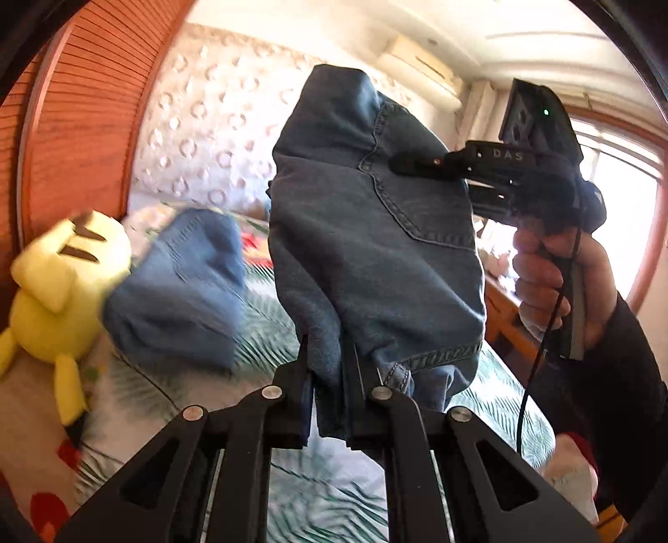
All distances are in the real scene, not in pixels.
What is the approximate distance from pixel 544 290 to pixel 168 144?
2103 millimetres

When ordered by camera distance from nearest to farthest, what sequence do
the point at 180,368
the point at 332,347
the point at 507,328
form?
the point at 332,347 → the point at 180,368 → the point at 507,328

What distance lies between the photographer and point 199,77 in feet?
4.020

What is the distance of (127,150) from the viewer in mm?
701

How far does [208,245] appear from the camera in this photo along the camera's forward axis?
1.087 ft

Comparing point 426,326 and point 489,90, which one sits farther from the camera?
point 489,90

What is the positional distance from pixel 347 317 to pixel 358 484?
169 mm

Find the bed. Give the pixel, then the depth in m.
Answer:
[326, 493], 0.156 m

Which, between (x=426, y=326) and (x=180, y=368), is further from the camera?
(x=180, y=368)

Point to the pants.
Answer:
[368, 234]

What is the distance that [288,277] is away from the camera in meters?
0.116

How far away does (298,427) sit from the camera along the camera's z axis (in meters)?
0.064

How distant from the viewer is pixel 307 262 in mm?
117

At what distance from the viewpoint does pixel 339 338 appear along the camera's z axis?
106 millimetres

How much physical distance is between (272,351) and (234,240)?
0.575 feet

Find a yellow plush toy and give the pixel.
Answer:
(59,288)

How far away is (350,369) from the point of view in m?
0.088

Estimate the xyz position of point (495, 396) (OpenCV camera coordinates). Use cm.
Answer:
(28.3, 19.3, 33.6)

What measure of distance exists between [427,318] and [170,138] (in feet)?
6.729

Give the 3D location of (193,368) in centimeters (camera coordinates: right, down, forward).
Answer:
(-12.9, 8.3, 21.5)
